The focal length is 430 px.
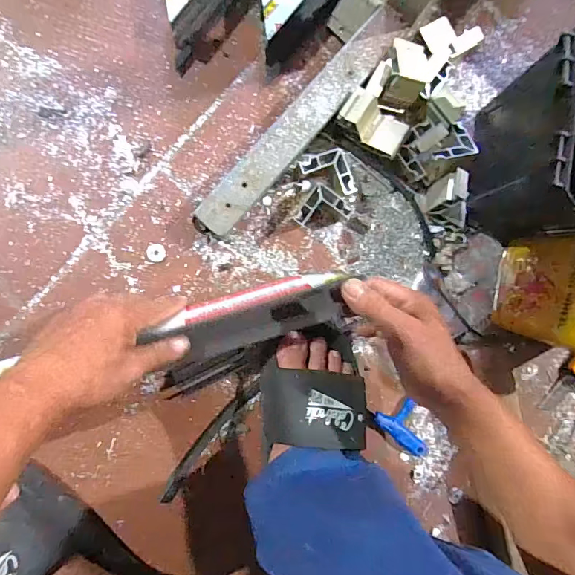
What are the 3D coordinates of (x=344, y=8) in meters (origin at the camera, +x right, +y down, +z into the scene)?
(0.062, -0.304, 0.468)

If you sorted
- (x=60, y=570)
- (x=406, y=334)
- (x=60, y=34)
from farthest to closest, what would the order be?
(x=60, y=34) > (x=60, y=570) > (x=406, y=334)

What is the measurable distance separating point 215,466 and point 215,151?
40.7 cm

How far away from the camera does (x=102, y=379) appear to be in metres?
0.328

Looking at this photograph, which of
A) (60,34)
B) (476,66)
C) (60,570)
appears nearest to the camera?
(60,570)

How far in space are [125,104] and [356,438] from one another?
1.414 feet

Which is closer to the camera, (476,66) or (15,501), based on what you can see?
(15,501)

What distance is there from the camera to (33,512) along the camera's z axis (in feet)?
1.387

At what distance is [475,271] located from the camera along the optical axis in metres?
0.515

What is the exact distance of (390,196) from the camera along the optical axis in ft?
1.641

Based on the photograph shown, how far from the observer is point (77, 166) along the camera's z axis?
1.497ft

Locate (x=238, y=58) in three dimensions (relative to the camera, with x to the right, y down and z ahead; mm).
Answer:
(-55, -255, 477)

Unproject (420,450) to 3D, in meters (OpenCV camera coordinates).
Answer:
(0.153, 0.187, 0.502)

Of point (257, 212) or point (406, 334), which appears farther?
point (257, 212)

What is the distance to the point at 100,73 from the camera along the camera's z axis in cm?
45.8

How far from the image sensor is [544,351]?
53.1 centimetres

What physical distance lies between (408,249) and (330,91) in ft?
0.642

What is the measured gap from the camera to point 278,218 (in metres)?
0.488

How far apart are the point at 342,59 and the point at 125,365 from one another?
37.1 cm

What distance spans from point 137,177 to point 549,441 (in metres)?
0.578

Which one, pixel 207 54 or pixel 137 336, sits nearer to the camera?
pixel 137 336

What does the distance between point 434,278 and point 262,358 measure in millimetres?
214

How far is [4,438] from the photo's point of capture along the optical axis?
10.53 inches
